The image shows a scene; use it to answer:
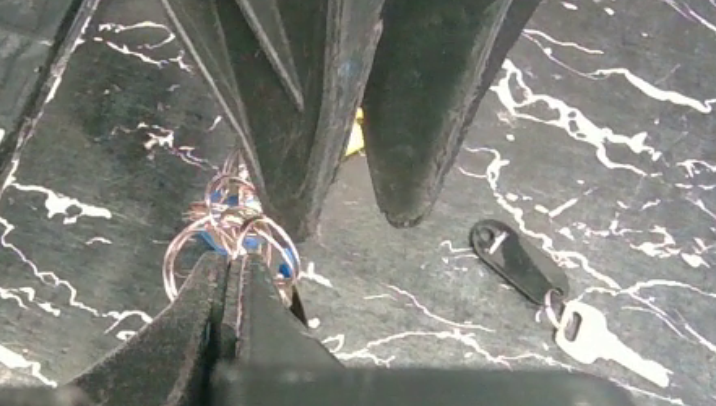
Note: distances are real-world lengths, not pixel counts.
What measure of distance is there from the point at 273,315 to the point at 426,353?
20.0 centimetres

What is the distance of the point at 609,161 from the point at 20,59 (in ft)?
0.932

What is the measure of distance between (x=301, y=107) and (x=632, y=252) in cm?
23.3

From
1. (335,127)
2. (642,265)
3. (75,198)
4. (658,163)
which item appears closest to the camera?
(335,127)

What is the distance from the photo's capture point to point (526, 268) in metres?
0.323

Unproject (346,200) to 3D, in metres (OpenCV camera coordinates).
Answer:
(-0.006, -0.001, 0.312)

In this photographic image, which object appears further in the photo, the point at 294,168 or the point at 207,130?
the point at 207,130

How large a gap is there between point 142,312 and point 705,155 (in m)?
0.291

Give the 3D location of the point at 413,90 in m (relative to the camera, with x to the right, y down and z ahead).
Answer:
(0.015, -0.032, 0.199)

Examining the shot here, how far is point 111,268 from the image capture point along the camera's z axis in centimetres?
27.1

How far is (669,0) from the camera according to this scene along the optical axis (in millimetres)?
422

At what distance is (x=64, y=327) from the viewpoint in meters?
0.257

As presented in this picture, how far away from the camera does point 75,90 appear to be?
0.296m

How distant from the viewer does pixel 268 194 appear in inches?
6.84

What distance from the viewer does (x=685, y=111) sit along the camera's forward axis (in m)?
0.390

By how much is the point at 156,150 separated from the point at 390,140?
13.2 cm

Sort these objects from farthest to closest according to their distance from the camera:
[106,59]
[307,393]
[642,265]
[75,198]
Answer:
[642,265], [106,59], [75,198], [307,393]

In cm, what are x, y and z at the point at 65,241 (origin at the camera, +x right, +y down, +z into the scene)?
(-11.7, 1.5, 27.0)

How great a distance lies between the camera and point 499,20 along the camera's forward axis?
0.595ft

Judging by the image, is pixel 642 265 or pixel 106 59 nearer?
pixel 106 59

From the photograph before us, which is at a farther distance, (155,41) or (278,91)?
(155,41)

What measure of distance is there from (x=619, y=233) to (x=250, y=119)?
23.0 centimetres

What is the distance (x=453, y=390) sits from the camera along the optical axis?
0.035 meters
